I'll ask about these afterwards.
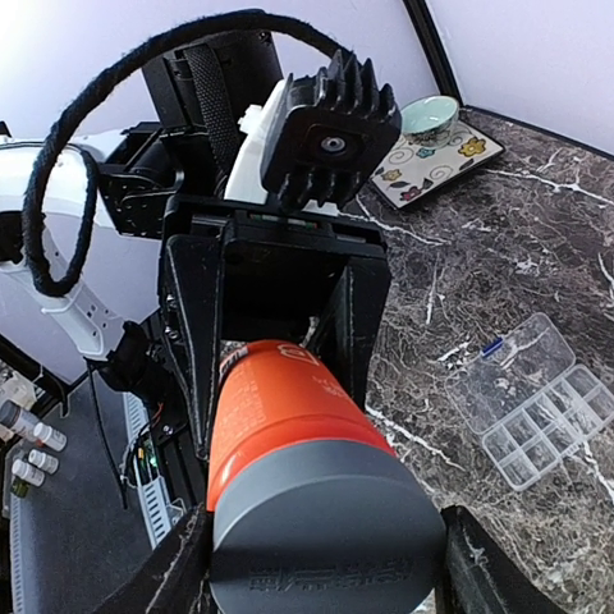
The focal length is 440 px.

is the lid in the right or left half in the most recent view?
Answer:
Right.
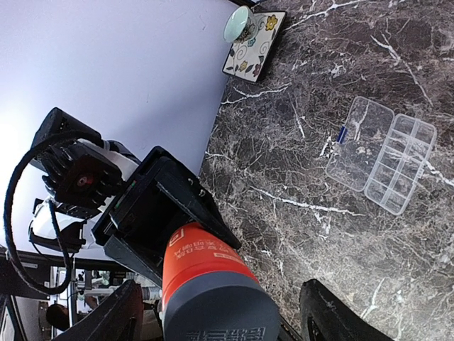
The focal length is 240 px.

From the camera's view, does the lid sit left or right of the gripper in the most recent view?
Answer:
Right.
